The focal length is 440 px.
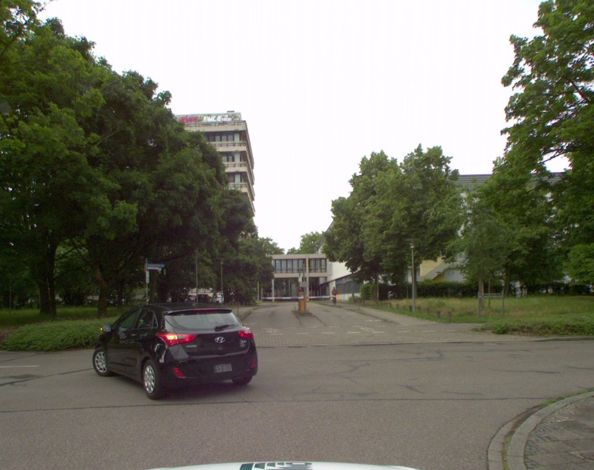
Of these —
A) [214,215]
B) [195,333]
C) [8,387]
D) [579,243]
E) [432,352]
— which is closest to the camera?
[195,333]

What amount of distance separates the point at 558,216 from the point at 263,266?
3271cm

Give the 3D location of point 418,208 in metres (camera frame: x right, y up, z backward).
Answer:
(8.89, 1.79, -33.87)

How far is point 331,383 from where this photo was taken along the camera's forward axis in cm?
742

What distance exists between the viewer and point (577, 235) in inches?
1285

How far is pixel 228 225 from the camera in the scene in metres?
27.8

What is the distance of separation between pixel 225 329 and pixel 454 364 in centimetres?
553

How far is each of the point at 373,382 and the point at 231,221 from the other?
20.4 metres

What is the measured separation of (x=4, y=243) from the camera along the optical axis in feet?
63.8

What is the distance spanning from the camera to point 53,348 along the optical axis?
43.9 feet

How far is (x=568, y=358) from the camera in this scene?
10.1 m

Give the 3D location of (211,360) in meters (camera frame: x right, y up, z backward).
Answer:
(-1.28, -1.85, -6.34)

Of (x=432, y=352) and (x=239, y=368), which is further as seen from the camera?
(x=432, y=352)

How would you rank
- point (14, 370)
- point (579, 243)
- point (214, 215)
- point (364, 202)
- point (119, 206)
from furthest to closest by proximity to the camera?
1. point (364, 202)
2. point (579, 243)
3. point (214, 215)
4. point (119, 206)
5. point (14, 370)

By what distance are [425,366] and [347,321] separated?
42.2 ft

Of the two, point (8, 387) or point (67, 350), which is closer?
point (8, 387)

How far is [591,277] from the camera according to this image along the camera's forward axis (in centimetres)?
2472

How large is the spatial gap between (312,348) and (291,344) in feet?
3.93

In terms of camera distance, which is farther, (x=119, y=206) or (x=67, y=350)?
(x=119, y=206)

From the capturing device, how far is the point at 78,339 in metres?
13.6

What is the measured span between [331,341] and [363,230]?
20560 mm

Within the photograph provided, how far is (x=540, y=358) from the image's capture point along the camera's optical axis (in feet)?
33.3

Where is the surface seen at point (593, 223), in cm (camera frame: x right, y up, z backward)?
(1735, 54, -2751)
